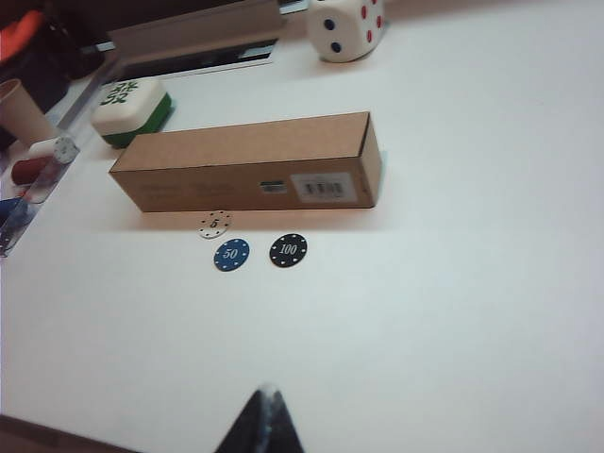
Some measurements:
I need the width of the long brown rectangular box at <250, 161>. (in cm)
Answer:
Approx. 9 cm.
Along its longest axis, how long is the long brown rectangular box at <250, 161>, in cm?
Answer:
Approx. 30 cm.
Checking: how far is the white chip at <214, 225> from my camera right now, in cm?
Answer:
Approx. 47 cm.
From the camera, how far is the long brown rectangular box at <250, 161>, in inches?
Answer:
Approx. 16 in.
